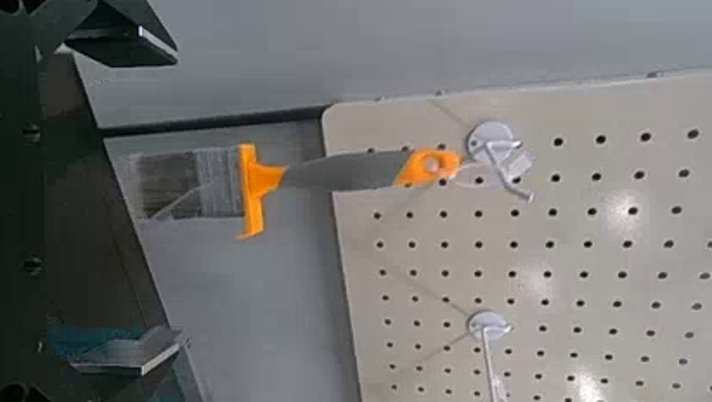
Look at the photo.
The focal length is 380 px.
[request] Depth estimate for the brush at x=295, y=174, please. [inches] Answer in a sentence.
[reply] The distance from the camera to the brush at x=295, y=174 is 10.5 in.
[request] Estimate the camera's range to pixel x=323, y=305. [inches] Answer in a sentence.
[reply] Pixel x=323, y=305 sits 16.6 in from the camera.
[request] How far away does pixel x=101, y=304 sit from the point where this was shot, in inches? Answer in a sentence.
[reply] Pixel x=101, y=304 sits 15.8 in from the camera.
[request] Does pixel x=333, y=148 lie beyond 20 in of the camera?
[reply] Nope
[request] Tell me the distance between the camera and pixel x=551, y=14. [inches] Answer in a sentence.
[reply] Pixel x=551, y=14 is at a depth of 10.8 in.
[request] How much distance separates the camera from pixel x=610, y=259, in inches? Answer in a sentence.
[reply] From the lens, pixel x=610, y=259 is about 11.9 in away.
[request] how about pixel x=61, y=208, is it farther than 7 in from the camera
[reply] Yep
[request] Please report the distance between the lens and pixel x=324, y=172. [inches] Answer in a sentence.
[reply] Seen from the camera, pixel x=324, y=172 lies at a depth of 10.2 in.
